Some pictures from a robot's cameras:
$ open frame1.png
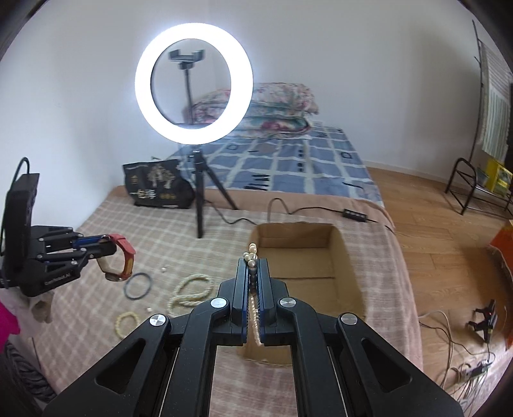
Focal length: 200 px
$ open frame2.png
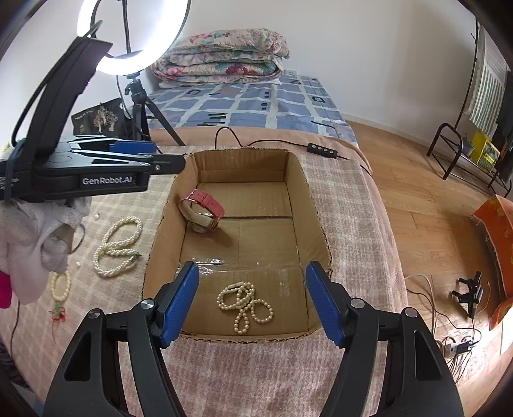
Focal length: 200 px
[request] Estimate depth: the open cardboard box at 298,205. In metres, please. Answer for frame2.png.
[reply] 0.260 metres
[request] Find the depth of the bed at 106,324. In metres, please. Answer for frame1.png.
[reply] 0.260 metres
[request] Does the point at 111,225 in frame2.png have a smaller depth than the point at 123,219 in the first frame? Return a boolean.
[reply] true
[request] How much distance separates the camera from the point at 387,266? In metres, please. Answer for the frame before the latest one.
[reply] 0.331 metres
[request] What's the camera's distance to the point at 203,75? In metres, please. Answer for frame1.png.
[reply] 1.147 metres
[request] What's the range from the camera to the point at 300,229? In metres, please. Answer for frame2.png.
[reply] 0.248 metres
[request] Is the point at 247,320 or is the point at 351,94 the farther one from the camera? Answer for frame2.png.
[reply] the point at 351,94
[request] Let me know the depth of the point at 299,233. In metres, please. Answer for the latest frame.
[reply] 0.249 metres
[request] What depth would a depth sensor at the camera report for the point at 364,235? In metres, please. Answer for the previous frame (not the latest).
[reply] 0.409 metres
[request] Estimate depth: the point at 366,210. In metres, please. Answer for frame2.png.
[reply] 0.291 metres
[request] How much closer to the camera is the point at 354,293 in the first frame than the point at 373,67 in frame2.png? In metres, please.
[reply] 0.695 metres
